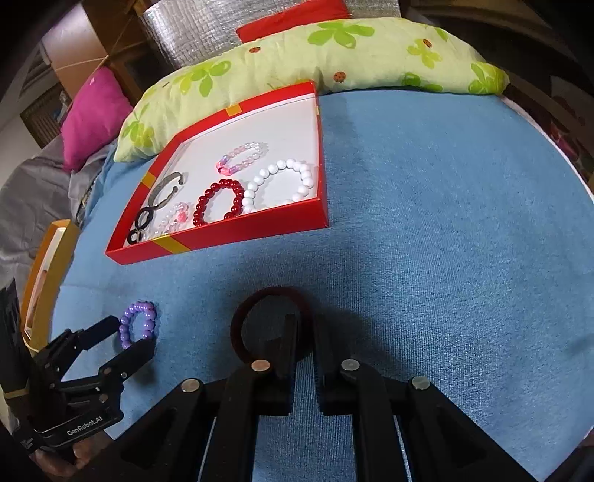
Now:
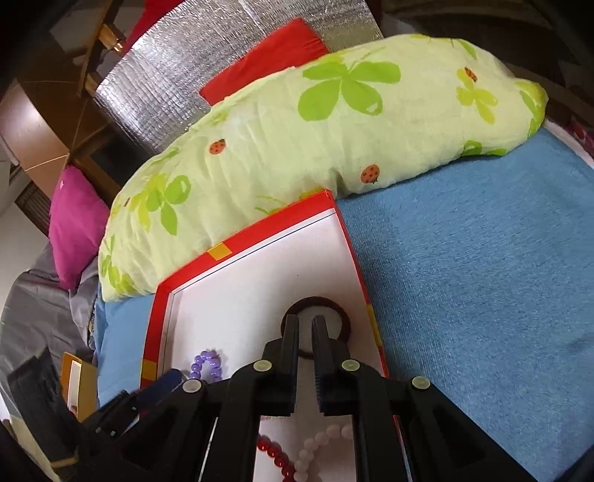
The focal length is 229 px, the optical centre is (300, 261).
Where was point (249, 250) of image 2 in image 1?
[254, 111]
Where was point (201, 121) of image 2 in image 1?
[232, 51]
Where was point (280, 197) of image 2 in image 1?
[284, 80]
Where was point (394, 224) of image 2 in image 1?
[347, 102]
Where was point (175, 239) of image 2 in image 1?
[205, 99]
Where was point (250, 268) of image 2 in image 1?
[251, 117]
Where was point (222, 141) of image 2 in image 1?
[258, 47]
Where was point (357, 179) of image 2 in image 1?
[331, 77]
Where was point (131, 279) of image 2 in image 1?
[153, 131]
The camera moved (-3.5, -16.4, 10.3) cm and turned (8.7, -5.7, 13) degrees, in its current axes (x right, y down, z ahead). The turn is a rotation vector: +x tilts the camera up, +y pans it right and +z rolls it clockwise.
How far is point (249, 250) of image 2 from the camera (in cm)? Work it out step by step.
Match in image 1: (254, 111)
Lens distortion: too large to triangulate
Depth ≈ 24.3 cm
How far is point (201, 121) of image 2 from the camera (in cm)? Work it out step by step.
Match in image 1: (232, 51)
Lens distortion: too large to triangulate
Depth ≈ 50.4 cm
